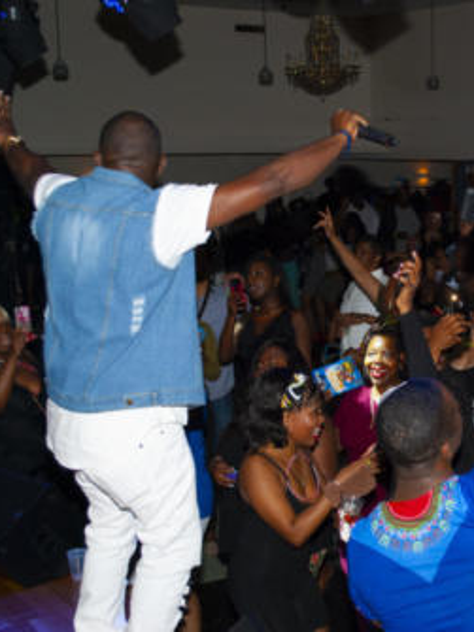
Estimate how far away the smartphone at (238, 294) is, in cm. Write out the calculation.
Edge pixels: (233, 277), (245, 310)
Actual size across the line of sight ≈ 17.4 cm
Size in the image = √((245 − 233)² + (310 − 277)²) = 35 px
Focal length ≈ 1180 px
Depth = focal length × actual size ÷ size in the image = 1180 × 17.4 ÷ 35 = 586.6 cm
